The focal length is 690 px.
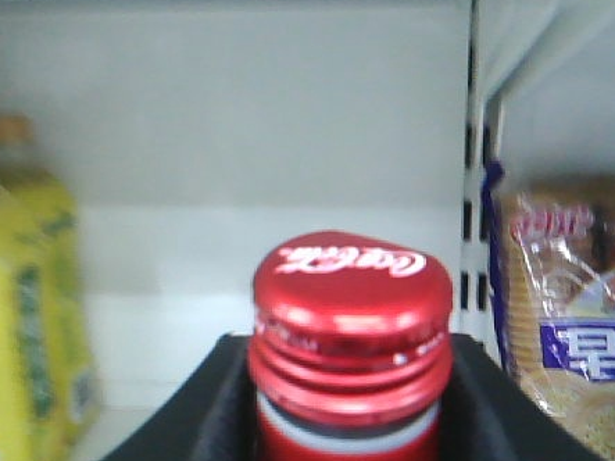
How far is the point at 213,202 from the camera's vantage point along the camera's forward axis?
46.7 centimetres

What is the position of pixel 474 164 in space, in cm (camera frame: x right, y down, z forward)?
(10.8, -4.2, 43.3)

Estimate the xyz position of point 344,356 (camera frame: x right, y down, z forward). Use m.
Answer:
(0.004, 0.014, 0.075)

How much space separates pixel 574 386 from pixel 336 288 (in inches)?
12.30

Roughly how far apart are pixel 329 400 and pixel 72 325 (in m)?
0.43

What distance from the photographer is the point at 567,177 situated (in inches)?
15.27

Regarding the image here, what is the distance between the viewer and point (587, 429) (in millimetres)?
360

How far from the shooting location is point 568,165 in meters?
0.41

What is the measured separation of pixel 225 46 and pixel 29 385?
23.4 centimetres

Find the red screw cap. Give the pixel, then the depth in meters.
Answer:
(347, 283), 0.092 meters

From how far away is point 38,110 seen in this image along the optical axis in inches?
18.29

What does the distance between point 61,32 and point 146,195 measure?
117mm

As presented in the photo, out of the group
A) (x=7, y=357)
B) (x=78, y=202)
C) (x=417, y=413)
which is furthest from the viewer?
(x=78, y=202)

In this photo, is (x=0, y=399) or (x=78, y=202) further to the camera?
(x=78, y=202)

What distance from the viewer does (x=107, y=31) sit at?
444mm

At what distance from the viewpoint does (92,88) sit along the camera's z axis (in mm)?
456

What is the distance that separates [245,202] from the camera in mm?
464

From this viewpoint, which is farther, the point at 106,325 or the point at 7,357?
the point at 106,325
